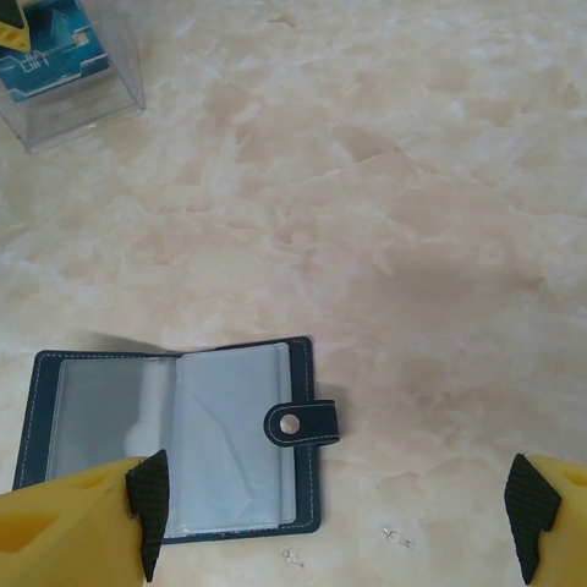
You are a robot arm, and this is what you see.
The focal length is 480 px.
[request] Range to the blue credit card?
A) 22.0 inches
B) 31.4 inches
C) 44.9 inches
D) 15.4 inches
[reply] D) 15.4 inches
[request] Please find the distance between the wallet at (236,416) and the gripper's fingertips.
A) 7.0 inches
B) 4.3 inches
[reply] A) 7.0 inches
[request] tell me up or down in the wrist image to point at the blue credit card
A) down
B) up
[reply] B) up
